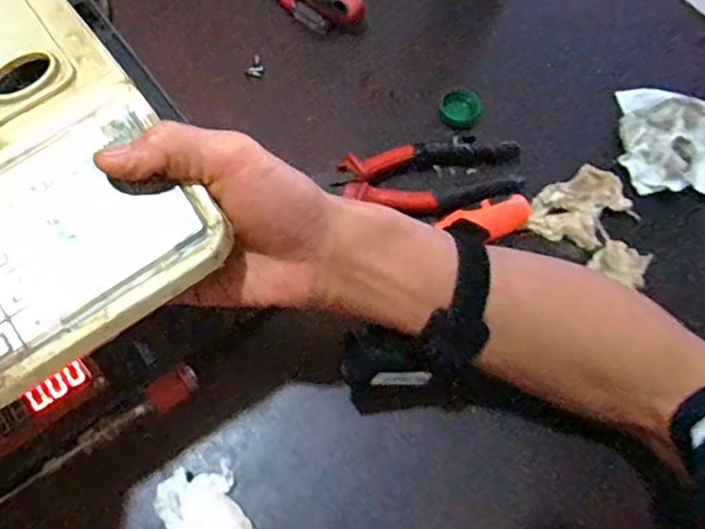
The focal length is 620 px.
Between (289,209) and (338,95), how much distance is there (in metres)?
0.31

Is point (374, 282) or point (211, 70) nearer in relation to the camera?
point (374, 282)

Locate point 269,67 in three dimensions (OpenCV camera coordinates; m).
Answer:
(-0.078, -0.182, 0.569)

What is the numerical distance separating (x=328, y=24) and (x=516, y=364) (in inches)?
13.23

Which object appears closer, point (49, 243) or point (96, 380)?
point (49, 243)

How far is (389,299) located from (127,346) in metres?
0.18

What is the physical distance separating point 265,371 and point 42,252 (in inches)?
7.96

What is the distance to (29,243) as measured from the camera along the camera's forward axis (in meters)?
0.26

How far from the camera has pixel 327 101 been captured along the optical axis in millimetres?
568

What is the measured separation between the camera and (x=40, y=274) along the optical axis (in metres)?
0.26

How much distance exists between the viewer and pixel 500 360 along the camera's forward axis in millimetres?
363

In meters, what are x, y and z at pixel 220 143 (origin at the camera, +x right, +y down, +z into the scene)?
(-0.058, -0.053, 0.267)

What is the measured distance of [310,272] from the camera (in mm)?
307

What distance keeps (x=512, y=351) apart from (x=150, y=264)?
0.672 feet

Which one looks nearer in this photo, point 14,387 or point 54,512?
point 14,387

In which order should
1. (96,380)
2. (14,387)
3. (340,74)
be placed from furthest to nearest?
(340,74), (96,380), (14,387)

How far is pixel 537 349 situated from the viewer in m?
0.36

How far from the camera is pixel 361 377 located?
1.248 ft

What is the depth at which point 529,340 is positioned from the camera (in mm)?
354

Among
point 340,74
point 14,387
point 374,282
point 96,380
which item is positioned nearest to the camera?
point 14,387

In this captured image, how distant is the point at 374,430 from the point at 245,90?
13.41 inches

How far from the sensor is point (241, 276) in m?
0.31

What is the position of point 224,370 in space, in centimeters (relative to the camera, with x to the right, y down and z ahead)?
(-8.8, 7.2, 42.3)
